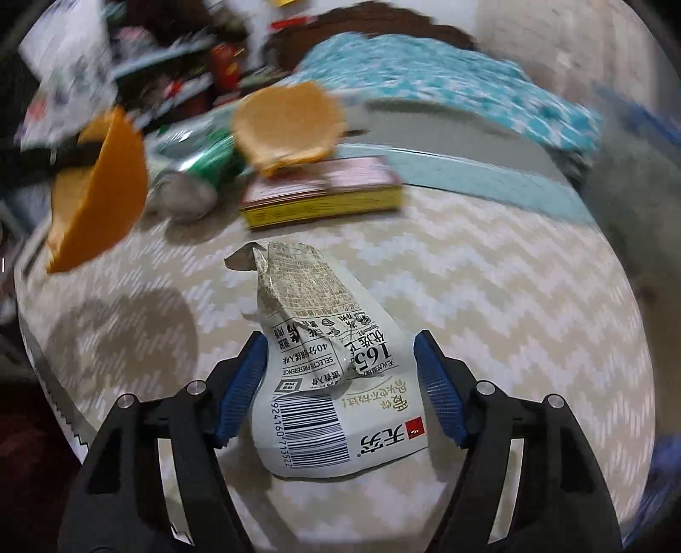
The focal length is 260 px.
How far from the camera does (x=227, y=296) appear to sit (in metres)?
0.159

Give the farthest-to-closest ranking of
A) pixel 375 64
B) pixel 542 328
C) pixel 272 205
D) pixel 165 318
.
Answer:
pixel 375 64
pixel 272 205
pixel 165 318
pixel 542 328

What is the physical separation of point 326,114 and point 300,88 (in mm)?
35

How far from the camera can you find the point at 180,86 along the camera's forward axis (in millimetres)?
1185

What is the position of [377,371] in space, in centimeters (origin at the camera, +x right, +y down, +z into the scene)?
(1.5, 4.0, 10.3)

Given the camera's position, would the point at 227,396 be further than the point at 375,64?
No

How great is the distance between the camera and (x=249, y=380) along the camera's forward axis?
0.285 feet

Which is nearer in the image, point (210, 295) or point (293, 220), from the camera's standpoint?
point (210, 295)

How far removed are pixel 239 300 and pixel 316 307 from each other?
0.070 metres

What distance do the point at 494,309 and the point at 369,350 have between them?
3.57 inches

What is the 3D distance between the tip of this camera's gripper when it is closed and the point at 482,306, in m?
0.087

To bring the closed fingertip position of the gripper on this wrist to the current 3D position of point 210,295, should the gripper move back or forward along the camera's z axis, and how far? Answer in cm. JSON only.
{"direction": "forward", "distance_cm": 3.1}

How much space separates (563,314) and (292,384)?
0.174m

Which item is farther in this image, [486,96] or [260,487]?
[486,96]

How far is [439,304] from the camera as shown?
145 mm

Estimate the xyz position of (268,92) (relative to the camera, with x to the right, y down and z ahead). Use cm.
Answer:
(-6.4, -16.0, 18.5)

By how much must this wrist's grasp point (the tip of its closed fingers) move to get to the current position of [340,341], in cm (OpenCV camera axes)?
(-0.1, -1.0, -2.9)

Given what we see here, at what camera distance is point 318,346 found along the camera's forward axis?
0.099 meters

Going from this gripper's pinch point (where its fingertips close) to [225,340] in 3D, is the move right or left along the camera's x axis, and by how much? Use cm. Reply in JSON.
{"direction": "left", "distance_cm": 6.8}

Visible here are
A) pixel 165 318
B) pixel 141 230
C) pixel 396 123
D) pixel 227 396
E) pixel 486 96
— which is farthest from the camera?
pixel 486 96

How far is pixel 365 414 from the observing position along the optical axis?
92 millimetres

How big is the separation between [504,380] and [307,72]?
1378 millimetres

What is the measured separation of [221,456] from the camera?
9.6cm

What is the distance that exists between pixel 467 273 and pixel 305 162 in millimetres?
146

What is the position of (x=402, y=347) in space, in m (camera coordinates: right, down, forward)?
(0.027, 0.032, 0.108)

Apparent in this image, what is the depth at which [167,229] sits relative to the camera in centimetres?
21.5

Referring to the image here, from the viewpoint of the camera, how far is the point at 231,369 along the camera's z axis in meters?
0.082
